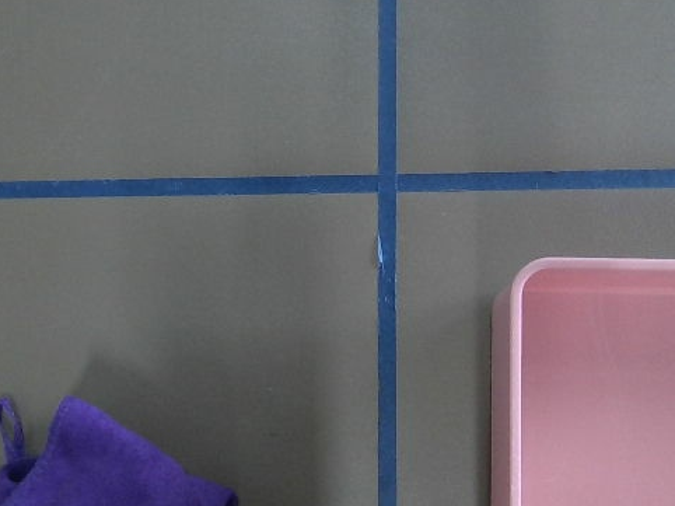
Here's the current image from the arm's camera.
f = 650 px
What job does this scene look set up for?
It looks set up for putting a purple cloth into a pink bin, though nothing is being moved yet.
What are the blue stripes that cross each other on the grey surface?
Strips of blue tape, it seems
Compute the depth difference, point (420,81) minus point (632,268). Answer in a sentence.
How much farther point (420,81) is than point (632,268) from the camera: 0.114 meters.
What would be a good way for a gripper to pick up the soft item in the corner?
Pinch a raised fold
Depth check: which is nearer the camera, point (342,121) or the pink bin at (503,426)? Answer in a sentence.
Between point (342,121) and the pink bin at (503,426), the one more in the foreground is the pink bin at (503,426).
